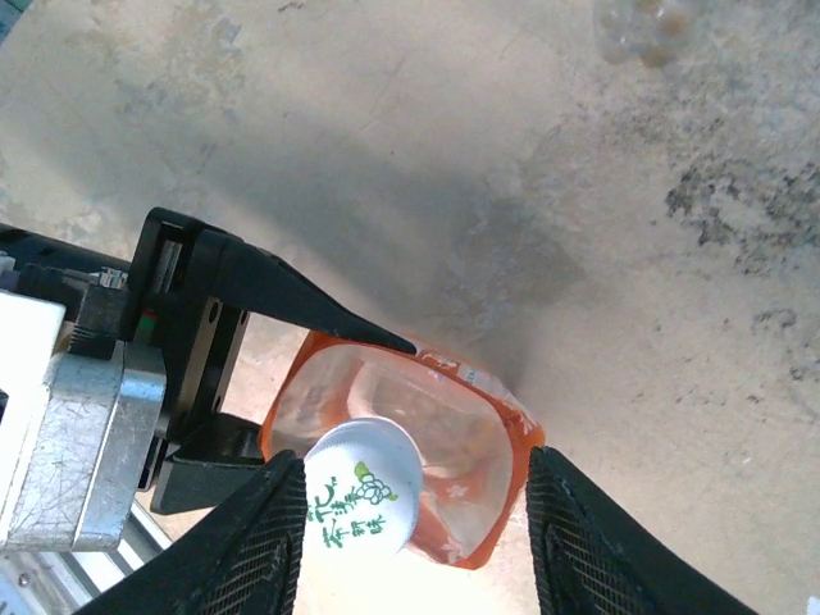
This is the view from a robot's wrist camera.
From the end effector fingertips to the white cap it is 19mm.
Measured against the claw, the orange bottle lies right.
